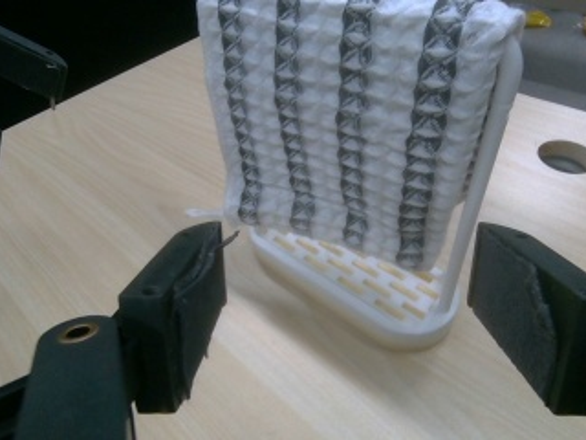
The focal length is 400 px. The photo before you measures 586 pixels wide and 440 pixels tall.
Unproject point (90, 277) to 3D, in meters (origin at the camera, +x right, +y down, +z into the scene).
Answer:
(-0.163, 0.047, 0.327)

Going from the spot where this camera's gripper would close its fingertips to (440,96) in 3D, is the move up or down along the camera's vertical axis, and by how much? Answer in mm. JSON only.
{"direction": "up", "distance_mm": 52}

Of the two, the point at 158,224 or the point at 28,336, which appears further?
the point at 158,224

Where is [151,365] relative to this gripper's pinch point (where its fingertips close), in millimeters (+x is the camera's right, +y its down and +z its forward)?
(-38, 18, -43)

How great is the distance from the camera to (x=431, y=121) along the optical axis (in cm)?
15.2

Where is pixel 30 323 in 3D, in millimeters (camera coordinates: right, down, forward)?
(-196, 77, 304)

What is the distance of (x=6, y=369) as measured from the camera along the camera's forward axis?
27.9 cm

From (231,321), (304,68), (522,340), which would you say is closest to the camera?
(522,340)

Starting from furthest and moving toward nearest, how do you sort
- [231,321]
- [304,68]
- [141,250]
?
[141,250] > [231,321] > [304,68]

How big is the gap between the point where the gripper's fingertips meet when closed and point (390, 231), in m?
0.104

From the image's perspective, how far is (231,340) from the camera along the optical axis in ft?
0.897

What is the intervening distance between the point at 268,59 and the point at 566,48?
6.799 feet

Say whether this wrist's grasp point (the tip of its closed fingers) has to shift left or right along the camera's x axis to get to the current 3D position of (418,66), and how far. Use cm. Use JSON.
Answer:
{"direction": "right", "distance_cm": 3.1}

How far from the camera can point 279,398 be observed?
24.3 centimetres

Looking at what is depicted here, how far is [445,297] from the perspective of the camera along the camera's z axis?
22.9 centimetres

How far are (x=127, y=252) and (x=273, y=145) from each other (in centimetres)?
19.3

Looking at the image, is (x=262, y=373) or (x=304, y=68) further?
(x=262, y=373)

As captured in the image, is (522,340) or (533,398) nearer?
(522,340)

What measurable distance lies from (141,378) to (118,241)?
310mm

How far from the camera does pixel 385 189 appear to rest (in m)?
0.189

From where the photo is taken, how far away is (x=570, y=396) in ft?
0.223

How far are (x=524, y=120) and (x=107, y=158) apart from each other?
44.4 centimetres

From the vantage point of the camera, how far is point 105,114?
1.646 feet

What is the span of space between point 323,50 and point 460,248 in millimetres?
115

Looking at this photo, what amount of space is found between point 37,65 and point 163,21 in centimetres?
120.3

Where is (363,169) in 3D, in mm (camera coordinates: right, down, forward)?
(34, -24, 189)

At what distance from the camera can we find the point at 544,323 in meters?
0.070
